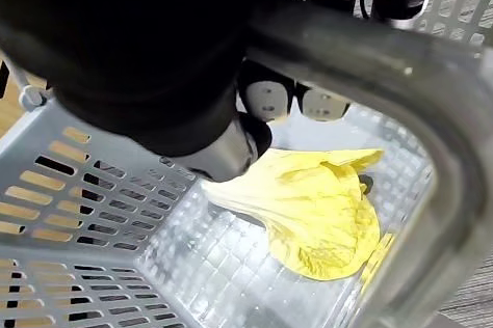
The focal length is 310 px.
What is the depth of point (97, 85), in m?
0.052
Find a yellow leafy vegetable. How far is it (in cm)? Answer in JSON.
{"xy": [329, 241], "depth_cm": 29.1}
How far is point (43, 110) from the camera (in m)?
0.236
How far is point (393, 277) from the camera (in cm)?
7.9
